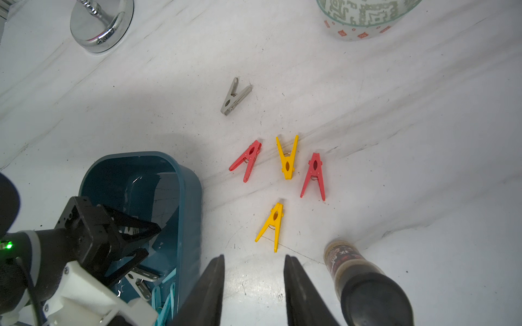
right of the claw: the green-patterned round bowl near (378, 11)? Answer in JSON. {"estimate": true}
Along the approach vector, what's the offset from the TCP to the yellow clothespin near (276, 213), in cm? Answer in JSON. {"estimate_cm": 12.2}
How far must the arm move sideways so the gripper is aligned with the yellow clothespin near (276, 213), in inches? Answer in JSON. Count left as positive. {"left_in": -1.0}
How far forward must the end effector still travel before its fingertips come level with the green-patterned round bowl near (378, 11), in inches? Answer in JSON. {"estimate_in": 9.3}
